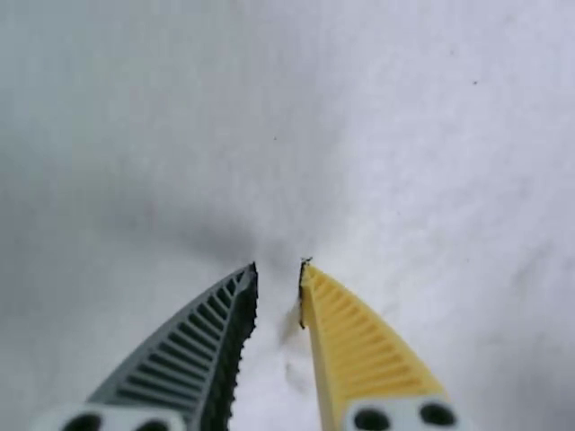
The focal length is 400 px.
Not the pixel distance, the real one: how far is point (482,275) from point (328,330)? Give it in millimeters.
roughly 72 mm

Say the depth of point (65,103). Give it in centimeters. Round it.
roughly 13 cm

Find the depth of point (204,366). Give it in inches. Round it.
roughly 4 in

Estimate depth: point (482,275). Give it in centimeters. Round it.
roughly 14 cm

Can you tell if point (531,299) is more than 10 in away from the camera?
no

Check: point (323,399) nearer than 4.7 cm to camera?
no

